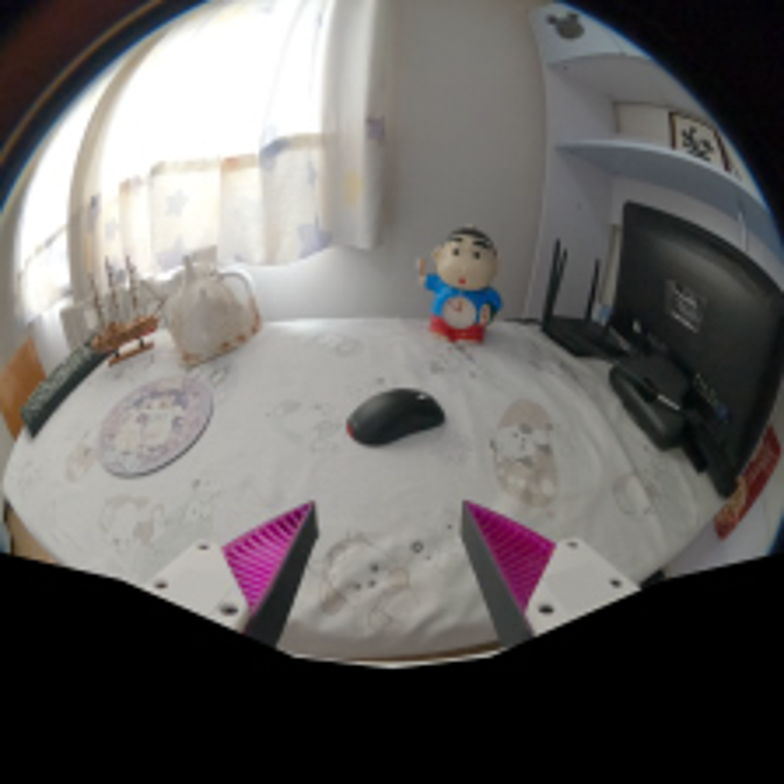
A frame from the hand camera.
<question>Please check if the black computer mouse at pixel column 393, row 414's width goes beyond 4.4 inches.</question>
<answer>no</answer>
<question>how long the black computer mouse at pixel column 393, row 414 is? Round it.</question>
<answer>approximately 4 inches</answer>
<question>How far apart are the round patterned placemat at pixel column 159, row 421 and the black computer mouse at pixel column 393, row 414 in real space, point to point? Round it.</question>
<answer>approximately 14 inches</answer>
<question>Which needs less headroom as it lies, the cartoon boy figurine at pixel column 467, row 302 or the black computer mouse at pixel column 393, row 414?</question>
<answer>the black computer mouse</answer>
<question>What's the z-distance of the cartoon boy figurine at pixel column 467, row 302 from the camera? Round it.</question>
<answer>approximately 21 inches</answer>
